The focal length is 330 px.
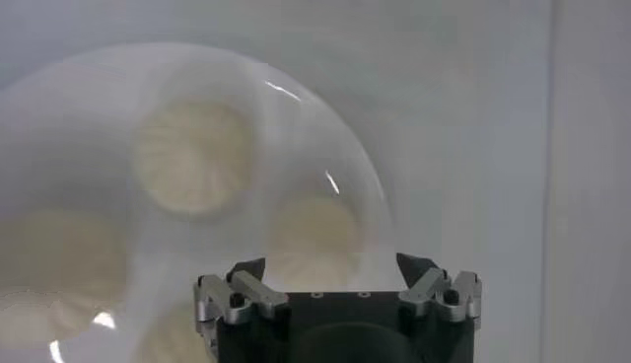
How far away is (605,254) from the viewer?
15.90 inches

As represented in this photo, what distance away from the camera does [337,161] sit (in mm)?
274

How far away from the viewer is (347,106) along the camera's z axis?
0.296m

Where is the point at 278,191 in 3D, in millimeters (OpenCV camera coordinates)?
(-32, 4, 265)

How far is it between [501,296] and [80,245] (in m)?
0.387

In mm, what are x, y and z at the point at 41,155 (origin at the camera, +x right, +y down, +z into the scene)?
(-179, -21, 209)

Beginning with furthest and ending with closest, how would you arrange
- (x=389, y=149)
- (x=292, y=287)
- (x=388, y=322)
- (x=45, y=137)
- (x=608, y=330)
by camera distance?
(x=608, y=330)
(x=389, y=149)
(x=292, y=287)
(x=45, y=137)
(x=388, y=322)

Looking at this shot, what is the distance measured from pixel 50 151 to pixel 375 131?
9.78 inches

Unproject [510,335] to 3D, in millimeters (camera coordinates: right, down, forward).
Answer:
(207, 160, 347)

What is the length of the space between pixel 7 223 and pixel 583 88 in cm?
58.0

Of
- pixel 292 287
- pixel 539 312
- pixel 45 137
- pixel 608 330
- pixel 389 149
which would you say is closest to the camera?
pixel 45 137

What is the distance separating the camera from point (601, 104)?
41.1 cm

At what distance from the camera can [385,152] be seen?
1.007 feet

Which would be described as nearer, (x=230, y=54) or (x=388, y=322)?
(x=388, y=322)

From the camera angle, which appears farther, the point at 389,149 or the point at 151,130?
the point at 389,149

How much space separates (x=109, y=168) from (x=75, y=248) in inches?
2.28

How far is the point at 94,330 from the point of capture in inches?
8.62

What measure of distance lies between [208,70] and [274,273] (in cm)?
16.4

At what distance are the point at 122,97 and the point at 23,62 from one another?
67 mm

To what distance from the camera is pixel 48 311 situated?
8.28 inches

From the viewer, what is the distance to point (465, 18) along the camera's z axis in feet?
1.145

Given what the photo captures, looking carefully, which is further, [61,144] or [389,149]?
[389,149]

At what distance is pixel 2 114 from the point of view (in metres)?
0.197
